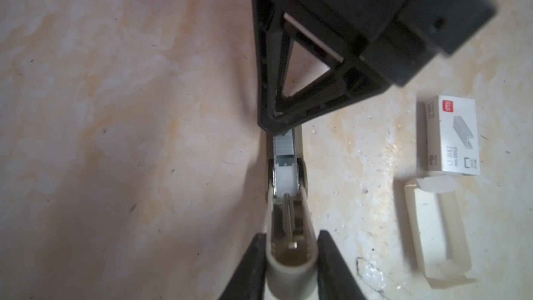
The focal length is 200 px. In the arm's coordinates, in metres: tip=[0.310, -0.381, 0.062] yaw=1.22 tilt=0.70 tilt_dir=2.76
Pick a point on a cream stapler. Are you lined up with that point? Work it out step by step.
Cream stapler: pixel (290, 274)
Going straight down, the gripper lands at: (289, 245)
Gap right in the image ≈ -0.001 m
Gap up in the image ≈ -0.004 m
Image right, in the arm's axes = (cos(yaw), sin(yaw)) = (cos(1.22), sin(1.22)) = (0.344, 0.939)
Image up, in the arm's axes = (-sin(yaw), cos(yaw)) = (-0.939, 0.344)
Move = gap right × image right + gap up × image up = -0.001 × (0.344, 0.939) + (-0.004) × (-0.939, 0.344) = (0.003, -0.002) m
Goal = tip + move = (0.310, -0.381) + (0.003, -0.002) = (0.313, -0.383) m
Length of the move = √(0.003² + (-0.002)²) = 0.004 m
Lined up (within 0.02 m)? 0.004 < 0.02, so yes
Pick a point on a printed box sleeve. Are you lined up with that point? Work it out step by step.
Printed box sleeve: pixel (450, 134)
Going straight down, the gripper lands at: (289, 245)
Gap right in the image ≈ 0.120 m
Gap up in the image ≈ 0.057 m
Image right, in the arm's axes = (cos(yaw), sin(yaw)) = (cos(1.22), sin(1.22)) = (0.344, 0.939)
Image up, in the arm's axes = (-sin(yaw), cos(yaw)) = (-0.939, 0.344)
Move = gap right × image right + gap up × image up = 0.120 × (0.344, 0.939) + 0.057 × (-0.939, 0.344) = (-0.012, 0.132) m
Goal = tip + move = (0.310, -0.381) + (-0.012, 0.132) = (0.298, -0.249) m
Length of the move = √((-0.012)² + 0.132²) = 0.133 m
Lined up (within 0.02 m)? 0.133 ≥ 0.02, so no
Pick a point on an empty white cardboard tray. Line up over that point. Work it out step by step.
Empty white cardboard tray: pixel (435, 231)
Going straight down, the gripper lands at: (289, 245)
Gap right in the image ≈ 0.109 m
Gap up in the image ≈ -0.008 m (measured in the arm's xy plane; from this camera angle, the point appears above the landing spot)
Image right, in the arm's axes = (cos(yaw), sin(yaw)) = (cos(1.22), sin(1.22)) = (0.344, 0.939)
Image up, in the arm's axes = (-sin(yaw), cos(yaw)) = (-0.939, 0.344)
Move = gap right × image right + gap up × image up = 0.109 × (0.344, 0.939) + (-0.008) × (-0.939, 0.344) = (0.045, 0.100) m
Goal = tip + move = (0.310, -0.381) + (0.045, 0.100) = (0.355, -0.281) m
Length of the move = √(0.045² + 0.100²) = 0.110 m
Lined up to begin with (within 0.02 m)? 0.110 ≥ 0.02, so no
